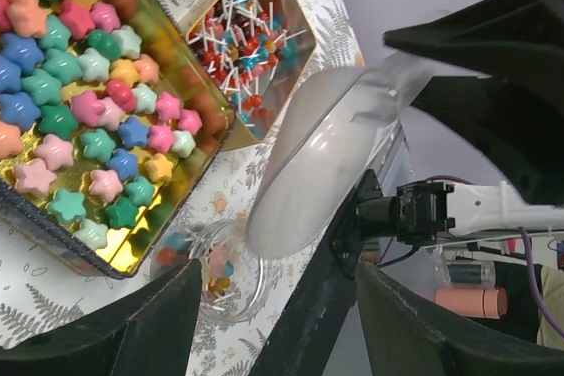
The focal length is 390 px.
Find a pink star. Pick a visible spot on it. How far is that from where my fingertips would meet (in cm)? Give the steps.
Where the fingertips would meet: at (277, 269), depth ≈ 14.9 cm
Pink star: at (56, 152), depth ≈ 24.9 cm
Ahead = object depth - fingertip depth = 24.9 - 14.9 = 10.0 cm
Right of the fingertips ≈ -14.2 cm
Down from the fingertips ≈ -6.2 cm
Straight-line distance = √(ahead² + right² + down²) = √(10.0² + (-14.2)² + (-6.2)²) = 18.4 cm
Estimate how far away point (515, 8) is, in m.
0.205
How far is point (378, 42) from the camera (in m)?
0.704
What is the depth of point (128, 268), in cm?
25.6
